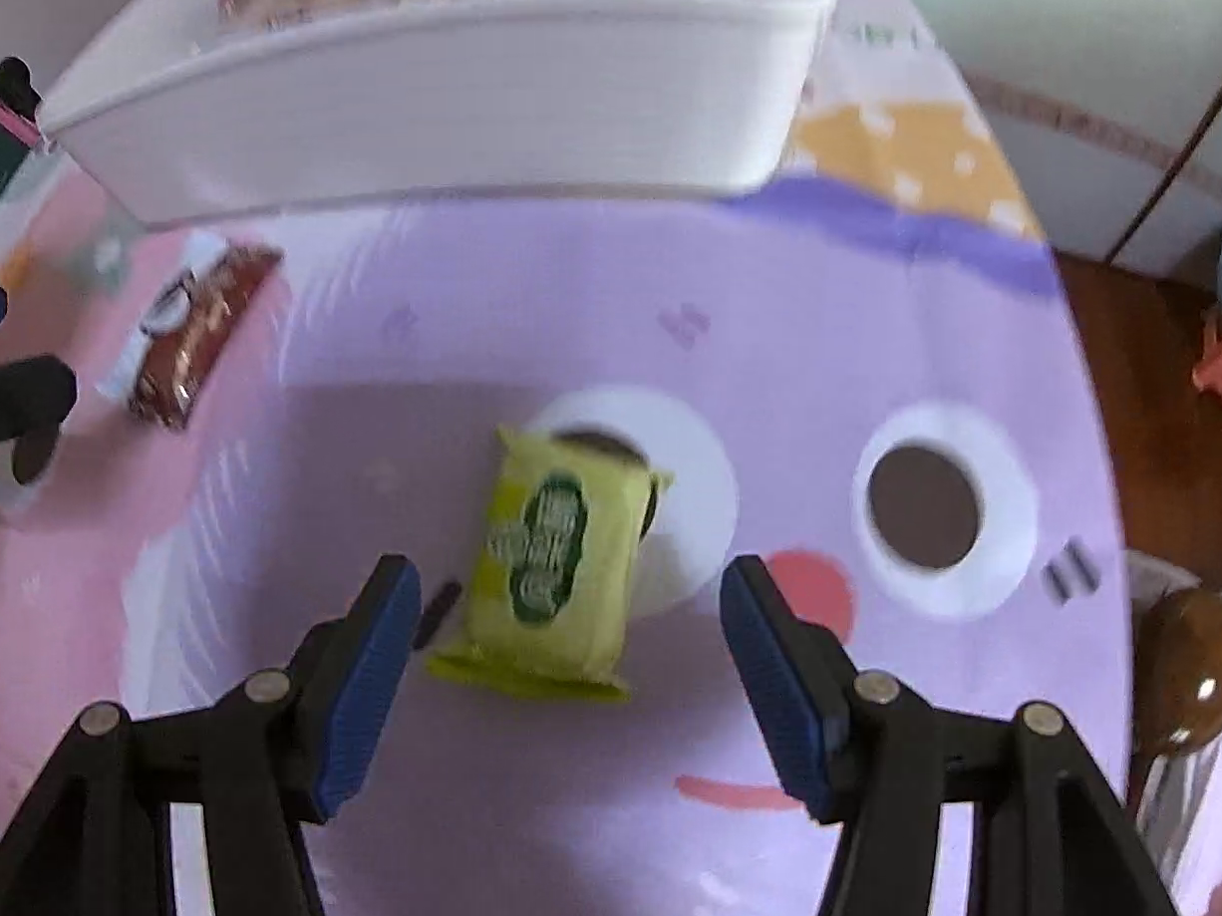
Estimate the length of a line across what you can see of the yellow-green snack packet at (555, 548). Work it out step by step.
Actual size ≈ 6.6 cm
Opposite edges: (524, 695), (578, 442)
Apparent size = sqrt((578 - 524)^2 + (695 - 442)^2) = 259 px
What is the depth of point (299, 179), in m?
0.207
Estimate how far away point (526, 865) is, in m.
0.122
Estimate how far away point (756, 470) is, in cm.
16.3
